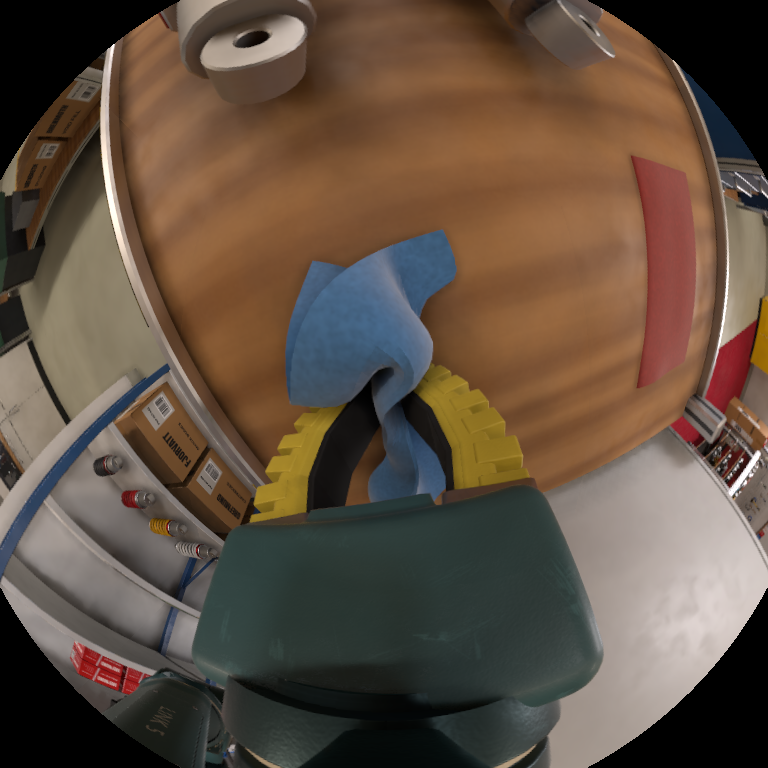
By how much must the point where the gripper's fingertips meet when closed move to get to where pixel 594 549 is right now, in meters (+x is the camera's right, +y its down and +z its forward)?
(0.201, 0.155, 0.017)

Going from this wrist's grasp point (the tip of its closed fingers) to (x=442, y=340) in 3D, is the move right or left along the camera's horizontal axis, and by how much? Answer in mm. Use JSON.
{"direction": "right", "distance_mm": 29}

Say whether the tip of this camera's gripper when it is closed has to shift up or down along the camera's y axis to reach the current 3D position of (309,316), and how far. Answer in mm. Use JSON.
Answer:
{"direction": "up", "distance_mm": 26}

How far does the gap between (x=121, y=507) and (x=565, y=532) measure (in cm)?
164.6

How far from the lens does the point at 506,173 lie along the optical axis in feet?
0.291

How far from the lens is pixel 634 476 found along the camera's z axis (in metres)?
0.190

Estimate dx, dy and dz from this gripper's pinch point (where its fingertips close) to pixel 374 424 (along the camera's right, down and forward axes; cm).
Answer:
(-0.6, 1.7, -0.9)

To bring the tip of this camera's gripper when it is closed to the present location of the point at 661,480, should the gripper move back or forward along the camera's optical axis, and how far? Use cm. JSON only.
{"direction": "forward", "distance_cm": 2.3}

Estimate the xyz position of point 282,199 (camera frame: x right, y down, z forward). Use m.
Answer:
(-0.048, -0.087, 0.096)

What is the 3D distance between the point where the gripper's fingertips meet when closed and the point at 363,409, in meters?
0.022

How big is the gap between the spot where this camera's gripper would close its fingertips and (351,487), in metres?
0.094

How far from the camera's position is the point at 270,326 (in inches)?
5.04

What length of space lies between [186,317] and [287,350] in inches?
3.53

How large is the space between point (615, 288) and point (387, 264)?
5.79 inches

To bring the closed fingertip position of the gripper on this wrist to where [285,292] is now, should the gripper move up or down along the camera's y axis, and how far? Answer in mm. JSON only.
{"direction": "up", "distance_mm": 50}

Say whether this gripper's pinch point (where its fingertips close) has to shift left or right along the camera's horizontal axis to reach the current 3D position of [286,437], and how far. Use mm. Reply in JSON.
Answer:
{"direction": "left", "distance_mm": 41}

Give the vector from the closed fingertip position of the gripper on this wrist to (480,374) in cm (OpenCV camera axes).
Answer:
(5.4, -0.9, 0.3)

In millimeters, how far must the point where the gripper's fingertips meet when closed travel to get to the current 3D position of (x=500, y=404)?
74

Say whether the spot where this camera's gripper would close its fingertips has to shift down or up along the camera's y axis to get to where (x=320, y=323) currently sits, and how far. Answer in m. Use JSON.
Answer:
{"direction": "up", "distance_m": 0.023}

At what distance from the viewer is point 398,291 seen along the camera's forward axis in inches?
3.86
